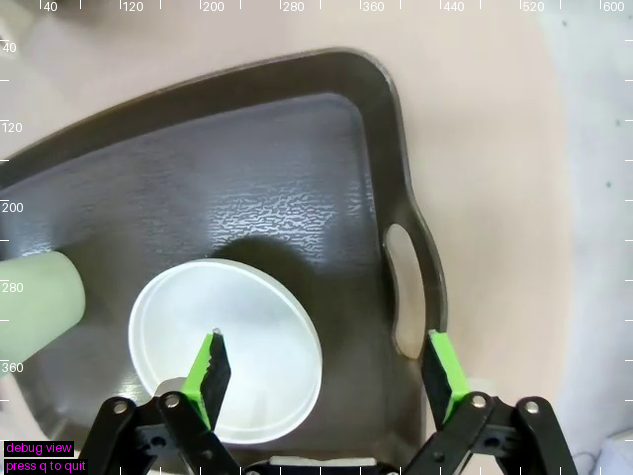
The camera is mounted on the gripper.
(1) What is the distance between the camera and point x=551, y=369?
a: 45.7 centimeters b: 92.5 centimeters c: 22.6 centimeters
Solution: c: 22.6 centimeters
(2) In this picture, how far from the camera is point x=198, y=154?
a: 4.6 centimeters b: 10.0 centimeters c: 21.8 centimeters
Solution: c: 21.8 centimeters
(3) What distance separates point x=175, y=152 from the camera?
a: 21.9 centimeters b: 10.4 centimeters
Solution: a: 21.9 centimeters
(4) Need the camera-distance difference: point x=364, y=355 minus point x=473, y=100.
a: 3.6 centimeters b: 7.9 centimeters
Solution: a: 3.6 centimeters
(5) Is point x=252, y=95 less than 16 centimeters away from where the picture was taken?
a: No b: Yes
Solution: a: No
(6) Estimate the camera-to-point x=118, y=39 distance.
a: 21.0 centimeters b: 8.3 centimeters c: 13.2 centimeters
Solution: a: 21.0 centimeters
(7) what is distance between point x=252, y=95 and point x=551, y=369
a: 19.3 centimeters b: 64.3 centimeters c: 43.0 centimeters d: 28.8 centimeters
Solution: d: 28.8 centimeters
